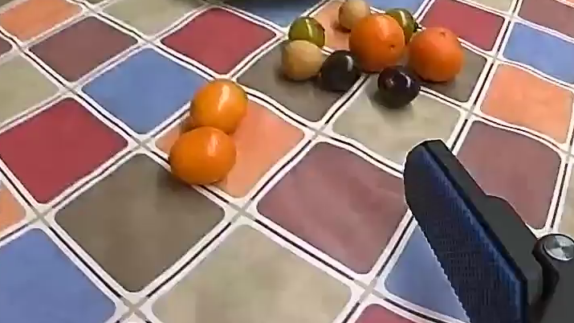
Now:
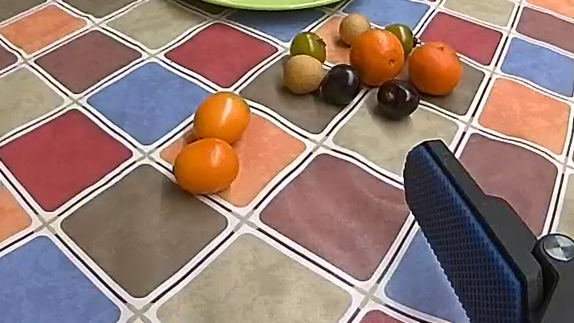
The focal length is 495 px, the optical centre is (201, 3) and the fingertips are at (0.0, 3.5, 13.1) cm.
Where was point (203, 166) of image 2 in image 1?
[200, 155]
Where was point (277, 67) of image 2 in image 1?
[275, 53]
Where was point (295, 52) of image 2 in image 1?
[294, 38]
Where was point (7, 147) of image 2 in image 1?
[1, 137]
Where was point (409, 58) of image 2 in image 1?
[409, 43]
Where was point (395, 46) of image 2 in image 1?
[395, 31]
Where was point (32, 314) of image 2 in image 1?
[26, 309]
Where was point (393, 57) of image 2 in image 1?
[394, 42]
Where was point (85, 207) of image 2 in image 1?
[79, 199]
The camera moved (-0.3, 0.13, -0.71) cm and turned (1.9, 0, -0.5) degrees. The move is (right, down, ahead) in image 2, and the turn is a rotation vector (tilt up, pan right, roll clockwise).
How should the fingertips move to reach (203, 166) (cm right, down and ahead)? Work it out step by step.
In image 1: (200, 155)
Lens distortion: small
Corrected for the turn = (200, 155) rotated by (-1.9, 0, 0.5) degrees = (199, 173)
Disparity in y = 173 - 166 = 7 px, too small to triangulate
Estimated depth ≈ 25.1 cm
Right of the camera ≈ 0.1 cm
Down from the camera ≈ 8.6 cm
From the fingertips = (right, down, depth) - fingertips = (0.1, 8.6, 25.1) - (0.0, 3.5, 13.1) = (0.1, 5.1, 12.0) cm
Between the fingers? no
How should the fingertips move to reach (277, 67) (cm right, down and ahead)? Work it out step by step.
In image 1: (275, 53)
Lens distortion: small
Corrected for the turn = (275, 53) rotated by (-1.9, 0, 0.5) degrees = (275, 70)
Disparity in y = 70 - 67 = 3 px, too small to triangulate
Estimated depth ≈ 36.4 cm
Right of the camera = (x - centre x) * depth / focal length = (277 - 201) * 36.4 / 495 = 5.6 cm
Down from the camera = (y - centre y) * depth / focal length = (67 - 3) * 36.4 / 495 = 4.7 cm
From the fingertips = (right, down, depth) - fingertips = (5.6, 4.7, 36.4) - (0.0, 3.5, 13.1) = (5.6, 1.2, 23.3) cm
Between the fingers? no
